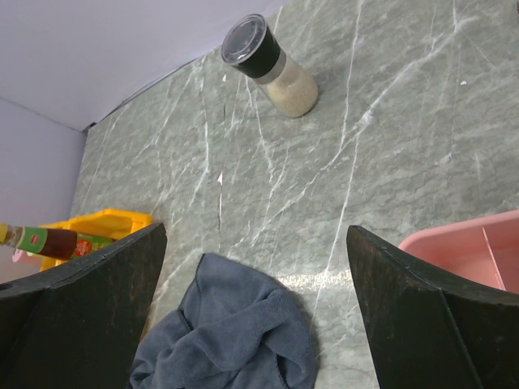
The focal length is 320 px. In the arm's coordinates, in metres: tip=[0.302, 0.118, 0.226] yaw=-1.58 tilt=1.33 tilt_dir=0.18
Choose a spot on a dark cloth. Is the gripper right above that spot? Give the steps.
Dark cloth: at (237, 334)
Where the gripper would land: (394, 280)
Offset right in the image ≈ -0.170 m
Offset up in the image ≈ -0.051 m
Image right, in the arm's axes = (cos(yaw), sin(yaw)) = (cos(-1.58), sin(-1.58)) = (-0.009, -1.000)
Image up, in the arm's axes = (-sin(yaw), cos(yaw)) = (1.000, -0.009)
Move = offset right × image right + offset up × image up = -0.170 × (-0.009, -1.000) + (-0.051) × (1.000, -0.009) = (-0.049, 0.170) m
Goal = tip + move = (0.302, 0.118) + (-0.049, 0.170) = (0.253, 0.288) m
Distance to move = √((-0.049)² + 0.170²) = 0.177 m
Lined up (within 0.02 m)? 0.177 ≥ 0.02, so no
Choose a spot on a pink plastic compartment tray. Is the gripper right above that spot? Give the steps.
Pink plastic compartment tray: at (476, 249)
Where the gripper would land: (394, 280)
Offset right in the image ≈ 0.075 m
Offset up in the image ≈ 0.017 m
Image right, in the arm's axes = (cos(yaw), sin(yaw)) = (cos(-1.58), sin(-1.58)) = (-0.009, -1.000)
Image up, in the arm's axes = (-sin(yaw), cos(yaw)) = (1.000, -0.009)
Move = offset right × image right + offset up × image up = 0.075 × (-0.009, -1.000) + 0.017 × (1.000, -0.009) = (0.016, -0.075) m
Goal = tip + move = (0.302, 0.118) + (0.016, -0.075) = (0.318, 0.043) m
Distance to move = √(0.016² + (-0.075)²) = 0.077 m
Lined up (within 0.02 m)? 0.077 ≥ 0.02, so no
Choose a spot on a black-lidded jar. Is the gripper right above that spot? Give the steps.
Black-lidded jar: at (251, 50)
Where the gripper would land: (394, 280)
Offset right in the image ≈ -0.073 m
Offset up in the image ≈ 0.227 m
Image right, in the arm's axes = (cos(yaw), sin(yaw)) = (cos(-1.58), sin(-1.58)) = (-0.009, -1.000)
Image up, in the arm's axes = (-sin(yaw), cos(yaw)) = (1.000, -0.009)
Move = offset right × image right + offset up × image up = -0.073 × (-0.009, -1.000) + 0.227 × (1.000, -0.009) = (0.228, 0.071) m
Goal = tip + move = (0.302, 0.118) + (0.228, 0.071) = (0.530, 0.189) m
Distance to move = √(0.228² + 0.071²) = 0.239 m
Lined up (within 0.02 m)? 0.239 ≥ 0.02, so no
